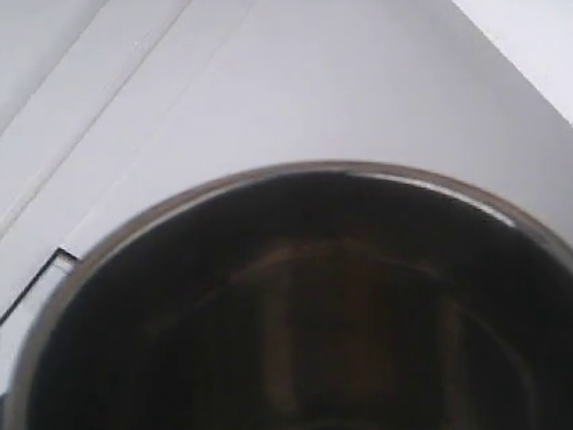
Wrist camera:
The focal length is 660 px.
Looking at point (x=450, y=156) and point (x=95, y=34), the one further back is point (x=450, y=156).
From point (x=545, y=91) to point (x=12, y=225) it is 58.4 cm.
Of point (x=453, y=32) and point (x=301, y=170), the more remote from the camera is point (x=453, y=32).
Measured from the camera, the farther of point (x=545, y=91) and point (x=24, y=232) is point (x=24, y=232).
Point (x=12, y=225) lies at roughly 73.3 cm from the camera.
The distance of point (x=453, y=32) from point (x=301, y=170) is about 77.4 cm.
